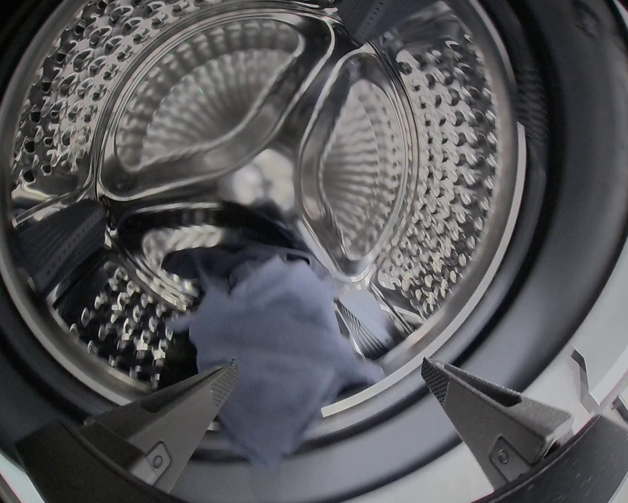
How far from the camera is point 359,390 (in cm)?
15.1

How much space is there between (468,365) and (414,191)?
290mm

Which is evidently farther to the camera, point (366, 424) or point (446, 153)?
point (446, 153)

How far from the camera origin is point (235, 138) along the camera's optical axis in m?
0.216

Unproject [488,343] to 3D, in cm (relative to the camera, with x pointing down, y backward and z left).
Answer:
(6.5, -10.1, -12.6)

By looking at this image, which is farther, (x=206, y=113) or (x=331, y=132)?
(x=331, y=132)

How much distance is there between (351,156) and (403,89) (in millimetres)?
139

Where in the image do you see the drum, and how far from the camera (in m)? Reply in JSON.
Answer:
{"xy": [213, 126], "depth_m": 0.206}

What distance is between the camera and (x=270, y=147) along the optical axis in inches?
8.95

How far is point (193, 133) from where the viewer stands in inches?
8.04

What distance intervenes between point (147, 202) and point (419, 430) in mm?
394

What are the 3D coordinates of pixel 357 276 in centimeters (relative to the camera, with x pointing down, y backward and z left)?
(5.0, -38.4, -8.7)

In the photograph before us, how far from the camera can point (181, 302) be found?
10.84 inches

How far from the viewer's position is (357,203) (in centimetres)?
33.3

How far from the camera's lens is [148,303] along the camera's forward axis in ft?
0.766

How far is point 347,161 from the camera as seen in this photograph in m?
0.287

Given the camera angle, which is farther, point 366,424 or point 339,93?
point 339,93

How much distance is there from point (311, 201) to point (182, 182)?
177 millimetres
